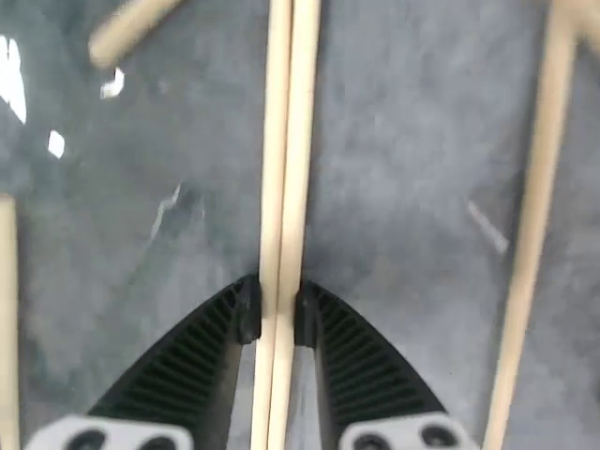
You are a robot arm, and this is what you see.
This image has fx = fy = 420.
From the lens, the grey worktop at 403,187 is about 10.7 centimetres away.
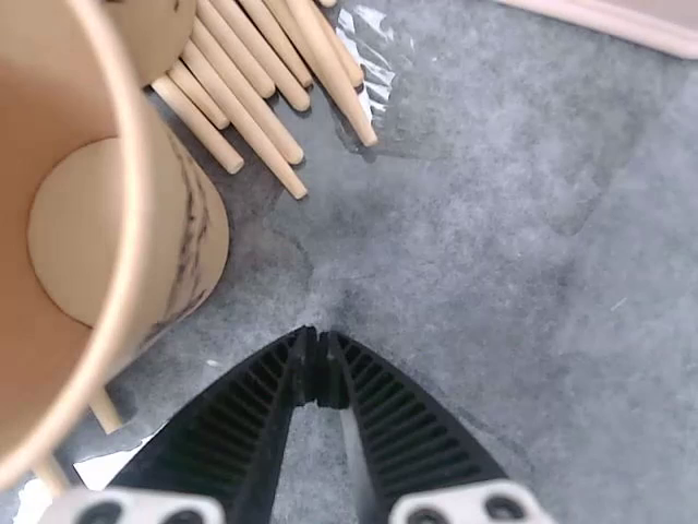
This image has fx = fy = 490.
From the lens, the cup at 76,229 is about 14.3 centimetres away.
